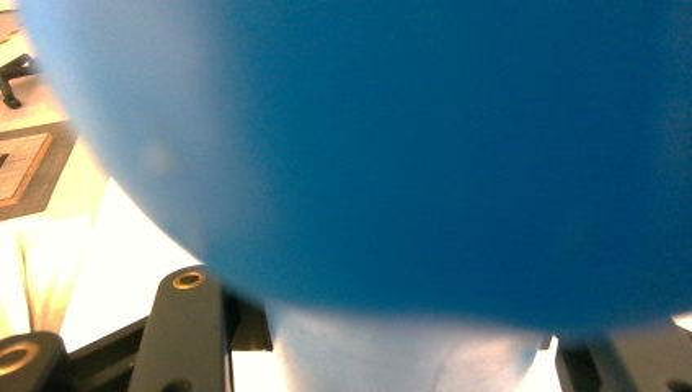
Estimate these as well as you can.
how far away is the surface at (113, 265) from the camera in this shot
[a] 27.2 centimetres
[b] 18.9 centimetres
[b] 18.9 centimetres

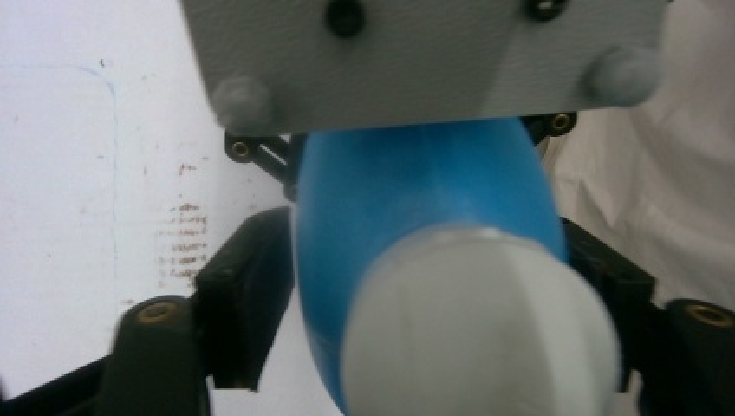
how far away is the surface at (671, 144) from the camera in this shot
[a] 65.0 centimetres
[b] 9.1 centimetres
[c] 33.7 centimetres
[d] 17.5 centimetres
[c] 33.7 centimetres

